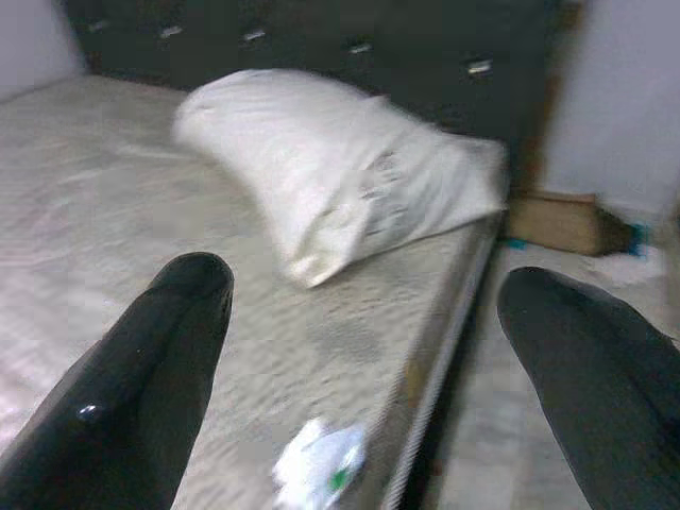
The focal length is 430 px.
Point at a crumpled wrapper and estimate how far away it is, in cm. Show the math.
Position in the image: (316, 476)
Edge pixels: (275, 464), (362, 464)
Apparent size = 362 − 275 = 87 px
Actual size ≈ 8.6 cm
Depth = focal length × actual size / apparent size = 430 × 8.6 / 87 = 42.5 cm
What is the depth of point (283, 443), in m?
0.452
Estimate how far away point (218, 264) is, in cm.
9.7
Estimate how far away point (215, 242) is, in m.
0.728
